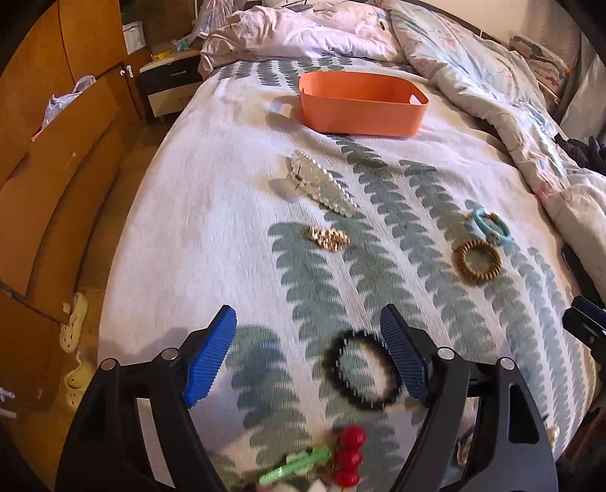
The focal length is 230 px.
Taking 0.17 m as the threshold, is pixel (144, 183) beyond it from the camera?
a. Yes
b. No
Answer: a
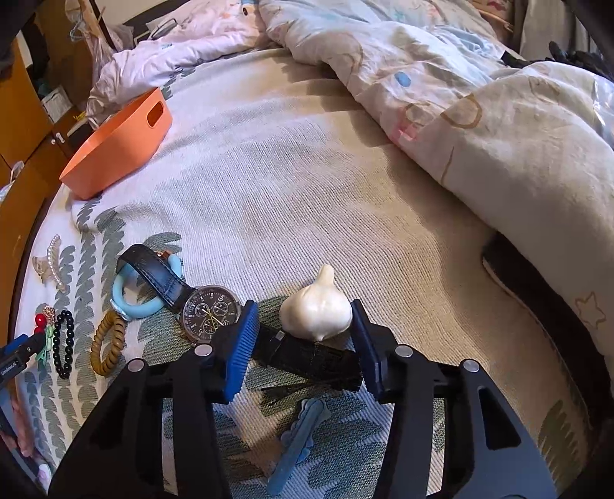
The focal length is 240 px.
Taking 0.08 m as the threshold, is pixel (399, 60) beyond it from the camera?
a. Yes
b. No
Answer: a
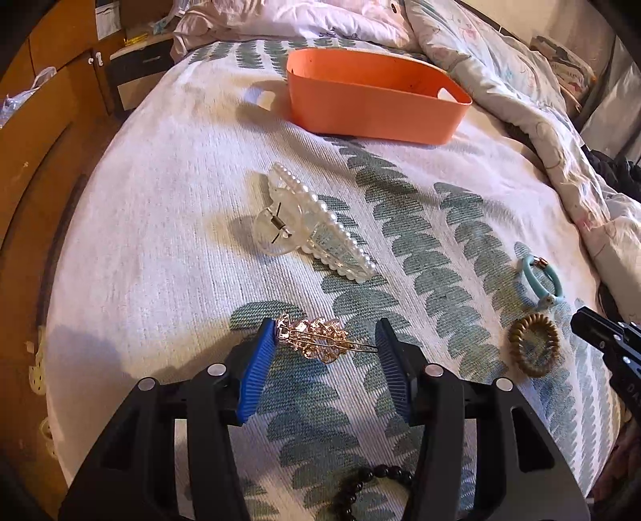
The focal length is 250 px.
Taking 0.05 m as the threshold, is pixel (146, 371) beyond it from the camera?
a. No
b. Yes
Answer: b
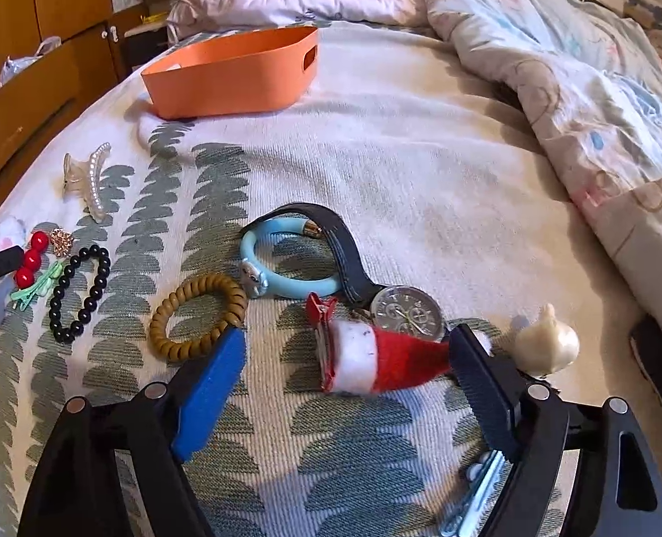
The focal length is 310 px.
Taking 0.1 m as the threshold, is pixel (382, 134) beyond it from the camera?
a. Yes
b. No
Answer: a
